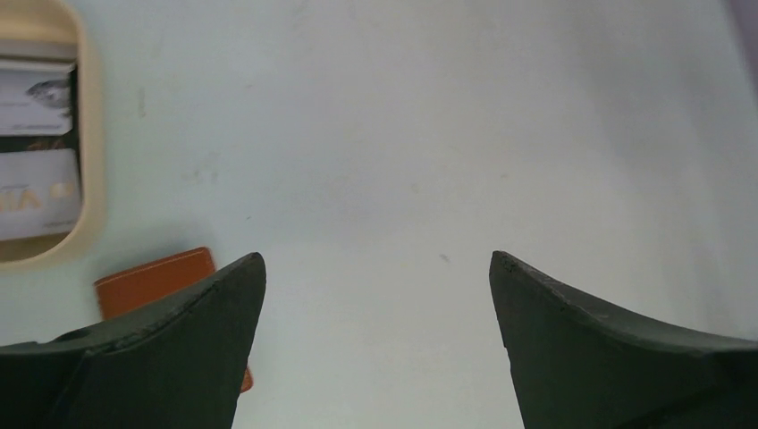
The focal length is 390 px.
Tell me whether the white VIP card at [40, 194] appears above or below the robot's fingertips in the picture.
above
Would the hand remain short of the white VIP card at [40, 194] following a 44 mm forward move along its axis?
yes
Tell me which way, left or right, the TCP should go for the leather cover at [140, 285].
left
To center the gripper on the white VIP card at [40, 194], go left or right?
left
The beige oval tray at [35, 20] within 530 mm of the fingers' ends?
yes
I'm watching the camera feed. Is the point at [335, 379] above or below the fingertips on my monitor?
below
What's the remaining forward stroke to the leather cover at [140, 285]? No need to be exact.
roughly 45 mm
